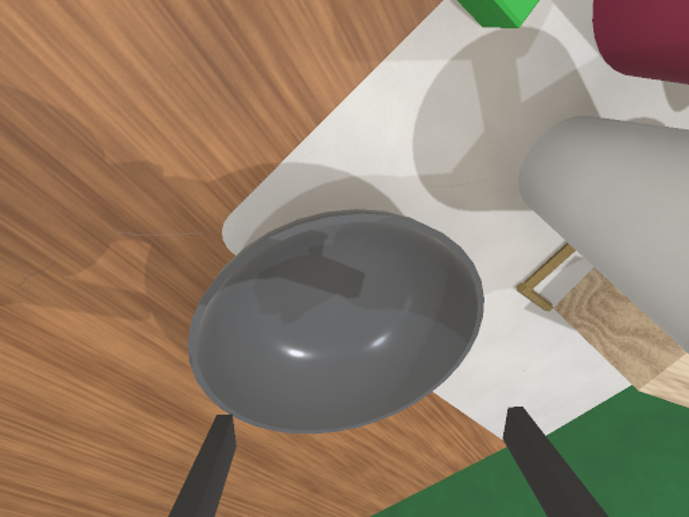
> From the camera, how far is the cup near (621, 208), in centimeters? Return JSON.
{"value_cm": 11}
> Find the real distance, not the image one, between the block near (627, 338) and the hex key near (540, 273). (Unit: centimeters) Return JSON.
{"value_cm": 5}
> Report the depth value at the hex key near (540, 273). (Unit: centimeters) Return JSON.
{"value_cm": 20}
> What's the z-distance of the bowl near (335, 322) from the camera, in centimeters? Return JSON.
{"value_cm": 19}
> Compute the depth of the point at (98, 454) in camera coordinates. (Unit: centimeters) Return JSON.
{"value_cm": 22}
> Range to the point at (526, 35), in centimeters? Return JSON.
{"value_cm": 13}
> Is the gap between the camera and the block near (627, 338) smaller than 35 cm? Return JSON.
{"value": true}
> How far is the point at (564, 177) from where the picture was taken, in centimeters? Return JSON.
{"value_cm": 14}
